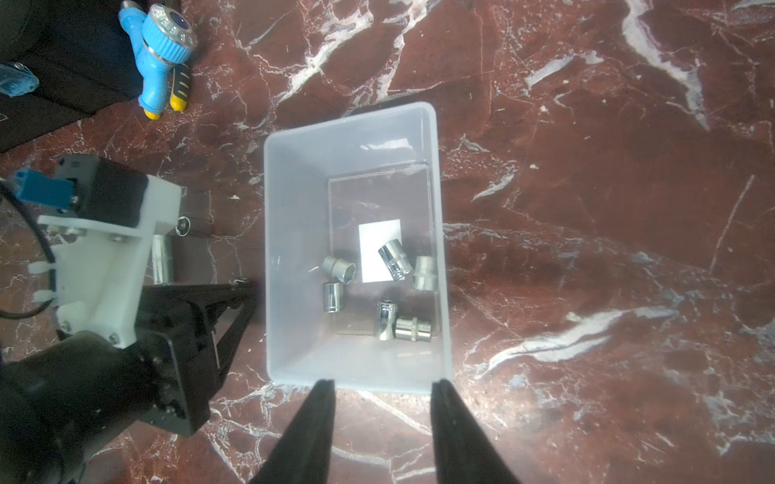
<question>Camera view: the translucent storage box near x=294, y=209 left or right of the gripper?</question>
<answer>It's left for the translucent storage box near x=294, y=209.</answer>
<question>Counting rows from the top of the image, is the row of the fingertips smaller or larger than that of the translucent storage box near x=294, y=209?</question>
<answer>The row number is larger for the fingertips.</answer>
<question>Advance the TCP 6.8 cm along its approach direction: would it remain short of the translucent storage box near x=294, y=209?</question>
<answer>Yes</answer>
